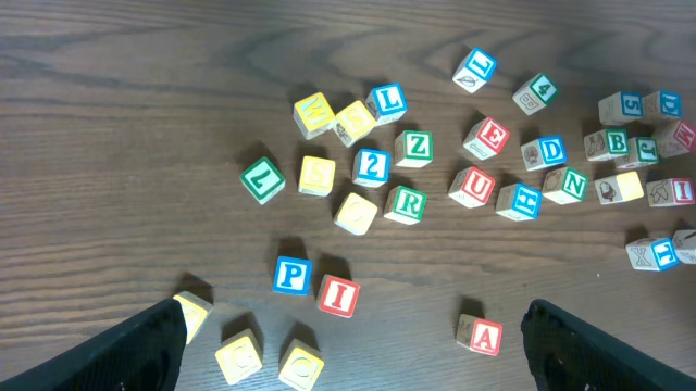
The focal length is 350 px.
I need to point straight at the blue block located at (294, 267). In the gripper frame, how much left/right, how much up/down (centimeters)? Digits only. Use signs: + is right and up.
(-4.9, -12.2)

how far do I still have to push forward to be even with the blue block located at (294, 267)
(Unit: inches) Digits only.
7.1

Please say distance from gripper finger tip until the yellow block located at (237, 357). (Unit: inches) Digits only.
9.4

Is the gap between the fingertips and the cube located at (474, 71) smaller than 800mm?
yes

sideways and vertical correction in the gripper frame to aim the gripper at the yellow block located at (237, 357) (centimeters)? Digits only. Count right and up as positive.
(-9.3, -17.7)

